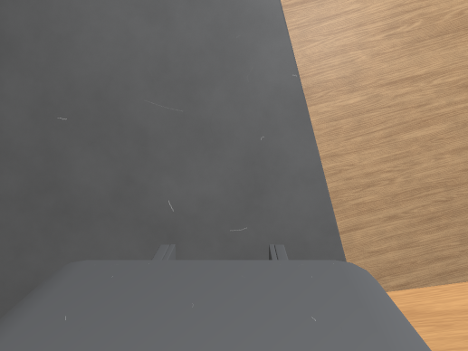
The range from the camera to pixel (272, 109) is 333 millimetres.
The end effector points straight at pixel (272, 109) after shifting 41 millimetres right and 71 millimetres up.
